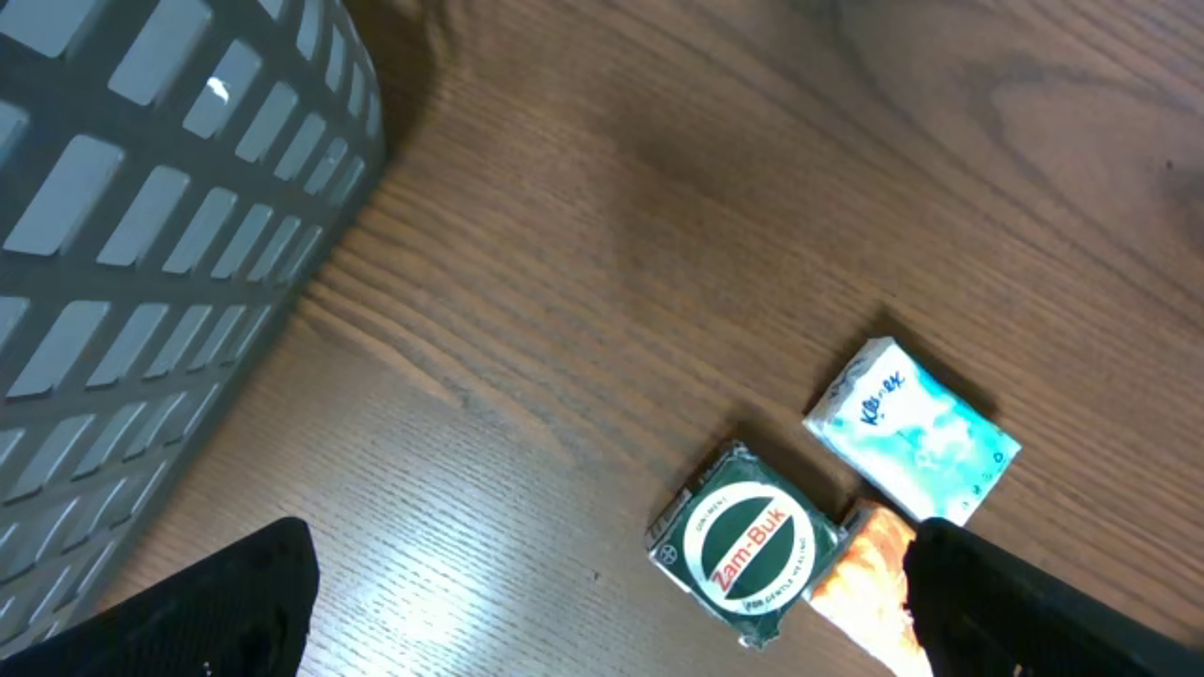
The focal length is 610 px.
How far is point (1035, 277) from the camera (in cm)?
29.2
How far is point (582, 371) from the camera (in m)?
0.286
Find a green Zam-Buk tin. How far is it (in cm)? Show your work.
Pixel: (742, 538)
Endpoints: (683, 487), (799, 593)
Size in pixels = √((799 − 683)² + (593 − 487)²) = 157 px
True size ≈ 6.5 cm
Depth = focal length × true size / size in pixels = 610 × 6.5 / 157 = 25.3 cm
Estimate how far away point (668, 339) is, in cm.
28.8
